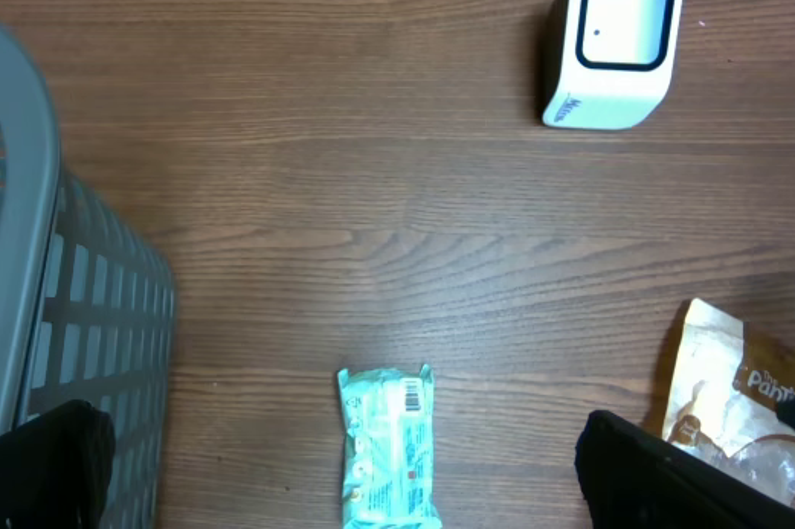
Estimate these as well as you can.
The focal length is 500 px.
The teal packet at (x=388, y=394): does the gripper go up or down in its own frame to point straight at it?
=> Move the gripper down.
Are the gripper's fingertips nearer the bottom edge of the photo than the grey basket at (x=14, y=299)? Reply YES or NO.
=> YES.
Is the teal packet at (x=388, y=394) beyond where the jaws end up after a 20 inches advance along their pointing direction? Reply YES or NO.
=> NO
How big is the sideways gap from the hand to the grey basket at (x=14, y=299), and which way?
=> Something like 4 inches left.
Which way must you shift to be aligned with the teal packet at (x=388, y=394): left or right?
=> Right for the teal packet at (x=388, y=394).
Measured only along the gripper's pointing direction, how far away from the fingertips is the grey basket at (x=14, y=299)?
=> I'd say 2 inches.
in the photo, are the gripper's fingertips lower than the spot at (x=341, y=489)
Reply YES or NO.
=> NO.
